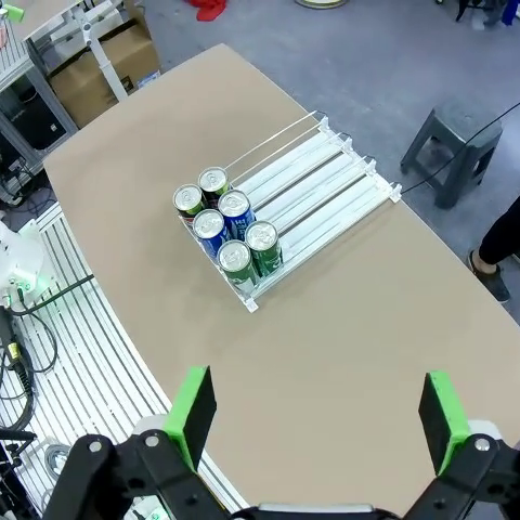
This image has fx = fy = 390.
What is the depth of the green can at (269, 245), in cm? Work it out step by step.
Physical size: about 4.5 cm
Opposite edges: (252, 252), (279, 241)
Apparent size = sqrt((279 - 252)^2 + (252 - 241)^2) = 29 px
Depth = focal length * physical size / apparent size = 390 * 4.5 / 29 = 60.5 cm
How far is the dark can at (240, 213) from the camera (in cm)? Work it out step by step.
Physical size: about 4.5 cm
Opposite edges: (225, 221), (251, 208)
Apparent size = sqrt((251 - 225)^2 + (221 - 208)^2) = 29 px
Depth = focal length * physical size / apparent size = 390 * 4.5 / 29 = 60.5 cm
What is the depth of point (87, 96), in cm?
168.5
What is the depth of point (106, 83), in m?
1.702
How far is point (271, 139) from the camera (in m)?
0.829
